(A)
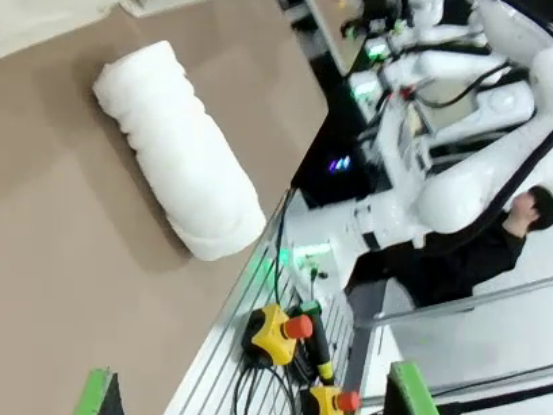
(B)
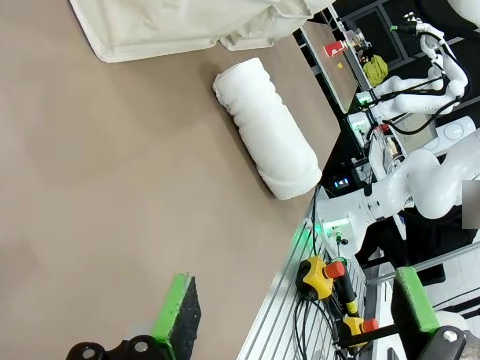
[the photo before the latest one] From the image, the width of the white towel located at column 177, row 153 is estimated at 8.2 centimetres.
